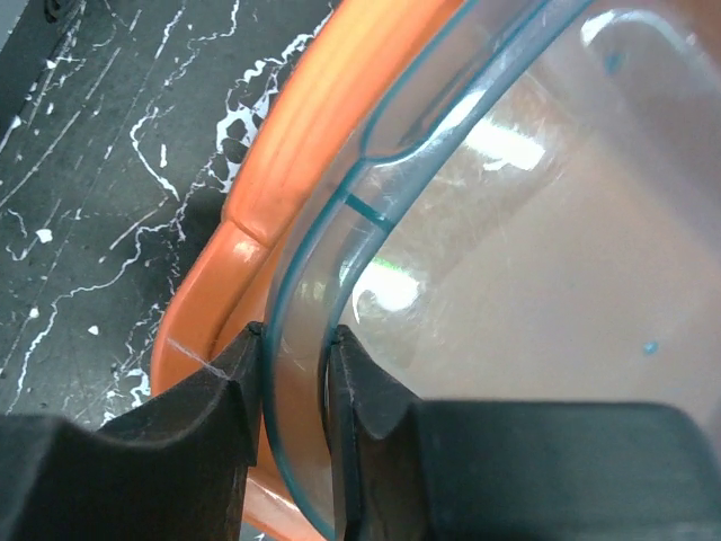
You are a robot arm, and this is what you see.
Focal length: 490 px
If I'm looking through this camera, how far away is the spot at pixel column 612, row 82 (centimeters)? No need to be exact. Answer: It's about 21 centimeters away.
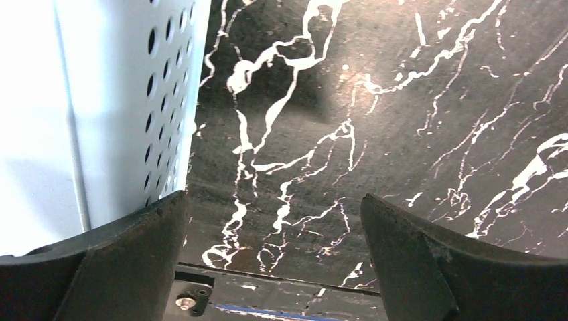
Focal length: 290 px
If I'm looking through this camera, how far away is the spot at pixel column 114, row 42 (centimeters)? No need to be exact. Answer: It's about 7 centimeters away.
